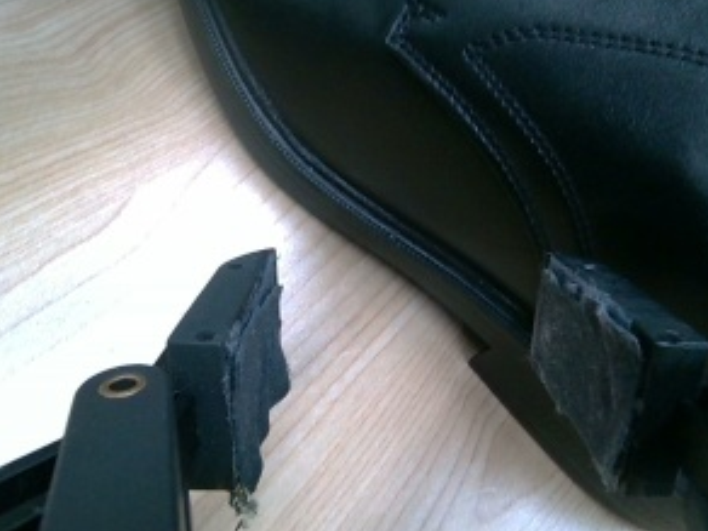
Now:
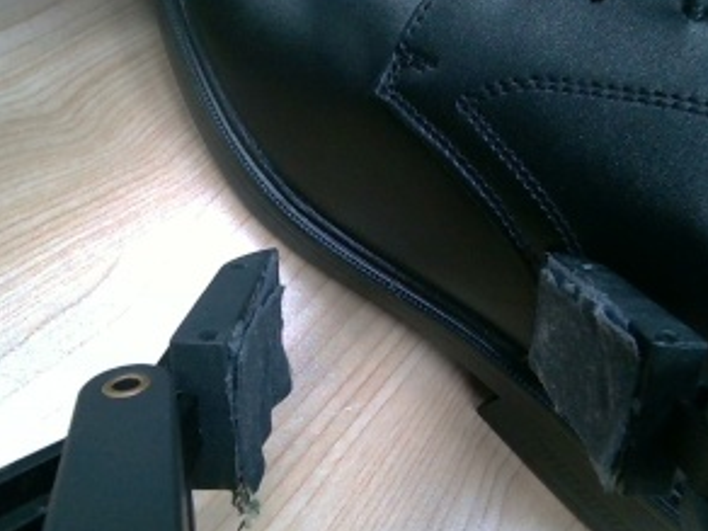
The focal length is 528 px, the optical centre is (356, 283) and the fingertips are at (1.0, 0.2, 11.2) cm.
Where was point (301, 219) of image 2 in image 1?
[307, 169]
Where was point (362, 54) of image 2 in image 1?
[374, 4]
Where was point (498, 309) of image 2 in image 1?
[494, 256]
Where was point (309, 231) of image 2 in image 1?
[314, 181]
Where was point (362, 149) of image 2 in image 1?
[369, 99]
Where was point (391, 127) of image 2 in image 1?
[400, 76]
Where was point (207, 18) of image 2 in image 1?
out of view
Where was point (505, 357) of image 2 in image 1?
[498, 305]
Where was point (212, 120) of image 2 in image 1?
[223, 70]
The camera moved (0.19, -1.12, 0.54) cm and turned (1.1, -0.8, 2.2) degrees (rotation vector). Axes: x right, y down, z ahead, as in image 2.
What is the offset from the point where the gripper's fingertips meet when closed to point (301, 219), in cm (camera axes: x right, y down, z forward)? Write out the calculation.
In image 1: (307, 169)
Lens distortion: small
Without the rotation = (307, 169) rotated by (-1.1, 0.8, -2.2) degrees = (310, 182)
Parallax in y = 182 - 219 = -37 px
Pixels from centre = 182 - 283 = -101 px
Depth = (focal length * move down - pixels from centre * move ahead) / parallax = (528 * (-1.12) - (-101) * 0.54) / (-37) = (-591.36 - (-54.54)) / (-37) = -536.82 / (-37) = 14.5 cm
Right of the camera = (x - centre x) * depth / focal length = (301 - 356) * 14.5 / 528 = -1.5 cm
Down from the camera = (y - centre y) * depth / focal length = (219 - 283) * 14.5 / 528 = -1.8 cm
Offset = (right, down, depth) - fingertips = (-1.5, -1.8, 14.5) - (1.0, 0.2, 11.2) = (-2.5, -2.0, 3.3) cm
Between the fingers? no
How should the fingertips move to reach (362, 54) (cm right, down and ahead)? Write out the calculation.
In image 1: (374, 4)
Lens distortion: small
Without the rotation = (374, 4) rotated by (-1.1, 0.8, -2.2) degrees = (371, 16)
Parallax in y = 16 - 54 = -38 px
Pixels from centre = 16 - 283 = -267 px
Depth = (focal length * move down - pixels from centre * move ahead) / parallax = (528 * (-1.12) - (-267) * 0.54) / (-38) = (-591.36 - (-144.18)) / (-38) = -447.18 / (-38) = 11.8 cm
Right of the camera = (x - centre x) * depth / focal length = (362 - 356) * 11.8 / 528 = 0.1 cm
Down from the camera = (y - centre y) * depth / focal length = (54 - 283) * 11.8 / 528 = -5.1 cm
Offset = (right, down, depth) - fingertips = (0.1, -5.1, 11.8) - (1.0, 0.2, 11.2) = (-0.9, -5.3, 0.6) cm
Between the fingers? no
